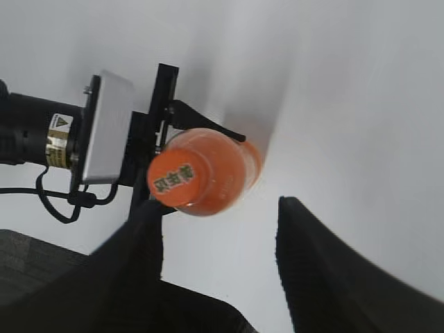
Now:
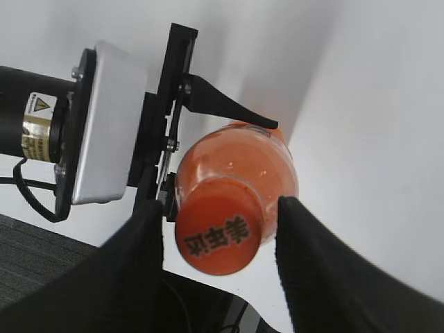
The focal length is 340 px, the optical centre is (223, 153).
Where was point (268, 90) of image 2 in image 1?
[243, 116]
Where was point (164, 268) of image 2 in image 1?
[161, 274]
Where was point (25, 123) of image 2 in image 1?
[49, 136]
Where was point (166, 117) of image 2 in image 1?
[156, 134]
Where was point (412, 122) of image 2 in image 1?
[362, 136]
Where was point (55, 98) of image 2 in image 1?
[71, 117]
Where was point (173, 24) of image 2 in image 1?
[160, 64]
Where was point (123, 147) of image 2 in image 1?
[119, 141]
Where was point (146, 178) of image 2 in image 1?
[140, 181]
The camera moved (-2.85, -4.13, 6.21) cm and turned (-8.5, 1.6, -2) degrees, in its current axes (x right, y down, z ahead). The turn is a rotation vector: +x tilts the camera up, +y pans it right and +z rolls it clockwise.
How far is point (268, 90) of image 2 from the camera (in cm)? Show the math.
Match in image 1: (243, 116)
Lens distortion: small
Corrected for the turn = (243, 116) rotated by (8.5, -1.6, 2) degrees = (236, 64)
Disparity in x = 236 - 268 = -32 px
Pixels from centre = 236 - 223 = 13 px
Depth = (focal length * move right - pixels from centre * move ahead) / disparity = (340 * (-2.85) - 13 * 6.21) / (-32) = (-969 - 80.73) / (-32) = -1049.73 / (-32) = 32.8 cm
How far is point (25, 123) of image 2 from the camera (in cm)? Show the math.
Match in image 1: (49, 136)
Lens distortion: small
Corrected for the turn = (49, 136) rotated by (8.5, -1.6, 2) degrees = (35, 78)
Disparity in y = 78 - 123 = -45 px
Pixels from centre = 78 - 153 = -75 px
Depth = (focal length * move down - pixels from centre * move ahead) / disparity = (340 * (-4.13) - (-75) * 6.21) / (-45) = (-1404.2 - (-465.75)) / (-45) = -938.45 / (-45) = 20.9 cm
